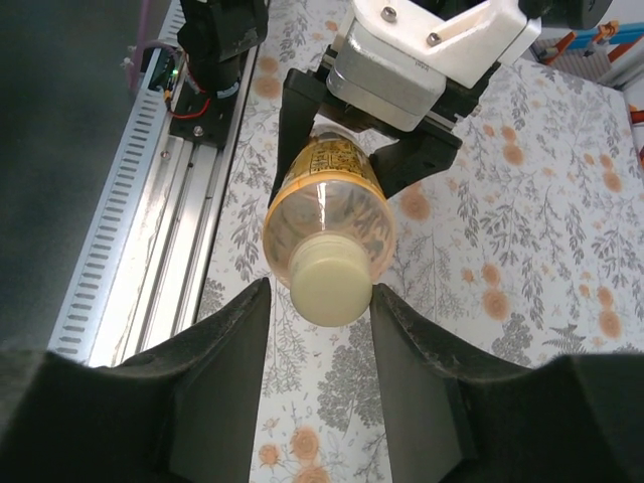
Q1. If someone who confuses left with right were asked to point at the object on the left here, which would they point at, the rail @ (151,201) or the pale yellow cap @ (332,287)?
A1. the pale yellow cap

Q2. Which side of the rail @ (151,201) would I tap, left or right as seen in the image, to move it farther from the pale yellow cap @ (332,287)?
A2. right

Q3. Reading the photo as a north-up map, which of the rail @ (151,201) or the pale yellow cap @ (332,287) would you reach first when walking in from its southern edge?
A3. the pale yellow cap

